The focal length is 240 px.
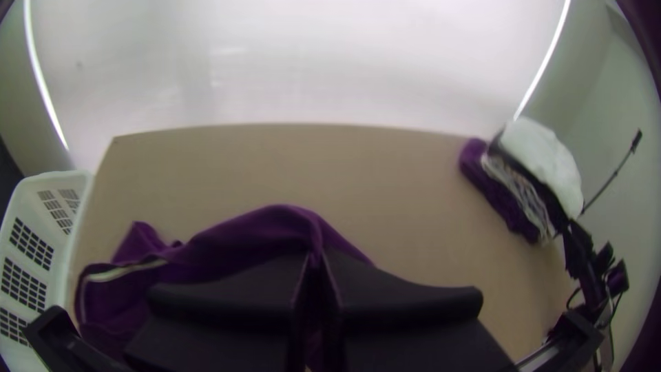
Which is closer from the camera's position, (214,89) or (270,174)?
(270,174)

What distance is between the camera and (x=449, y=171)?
20.93 inches

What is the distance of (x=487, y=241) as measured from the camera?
41.2 cm

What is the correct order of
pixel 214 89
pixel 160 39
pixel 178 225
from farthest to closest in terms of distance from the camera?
pixel 214 89 → pixel 160 39 → pixel 178 225

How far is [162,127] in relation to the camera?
1.895 ft

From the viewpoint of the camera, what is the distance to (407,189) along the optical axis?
0.462 metres

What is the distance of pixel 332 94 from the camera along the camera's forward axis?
0.622 metres

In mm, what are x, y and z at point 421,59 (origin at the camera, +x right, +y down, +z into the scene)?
(315, -383, 567)

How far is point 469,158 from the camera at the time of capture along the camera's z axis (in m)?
0.524

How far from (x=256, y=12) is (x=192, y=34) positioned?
15.7 cm

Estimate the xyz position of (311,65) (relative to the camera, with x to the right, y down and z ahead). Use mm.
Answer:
(-6, -317, 545)

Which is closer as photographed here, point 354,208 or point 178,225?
point 178,225

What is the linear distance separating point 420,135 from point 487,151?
0.647 ft

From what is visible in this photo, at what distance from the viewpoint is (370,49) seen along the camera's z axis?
1.744 ft

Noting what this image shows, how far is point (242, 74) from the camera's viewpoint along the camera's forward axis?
1.719 ft

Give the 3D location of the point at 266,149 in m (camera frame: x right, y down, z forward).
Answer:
(-0.095, -0.083, 0.467)

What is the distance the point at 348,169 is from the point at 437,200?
0.672 feet

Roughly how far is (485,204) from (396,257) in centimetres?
32.5

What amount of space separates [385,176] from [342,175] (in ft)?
0.313

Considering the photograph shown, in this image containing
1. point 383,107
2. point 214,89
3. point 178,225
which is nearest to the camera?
point 178,225

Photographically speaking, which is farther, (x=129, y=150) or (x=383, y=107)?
(x=383, y=107)

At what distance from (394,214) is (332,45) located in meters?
0.425

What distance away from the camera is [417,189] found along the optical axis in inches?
18.48
